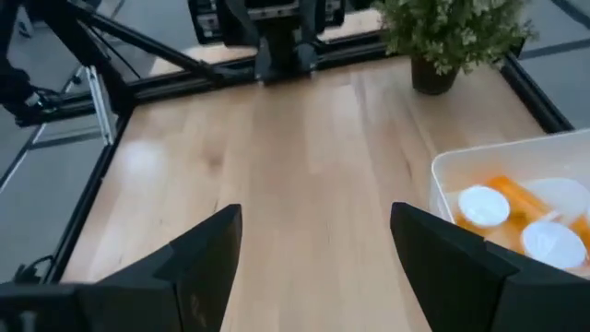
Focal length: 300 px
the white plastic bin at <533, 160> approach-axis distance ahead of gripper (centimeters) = 23
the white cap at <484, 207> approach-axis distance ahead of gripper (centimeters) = 17
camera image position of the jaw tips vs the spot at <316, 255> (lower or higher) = higher
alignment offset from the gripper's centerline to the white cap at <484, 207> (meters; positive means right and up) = [+0.18, -0.09]
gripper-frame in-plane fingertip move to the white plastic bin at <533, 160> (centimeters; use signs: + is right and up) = [+26, -6]
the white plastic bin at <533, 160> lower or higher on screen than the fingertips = higher
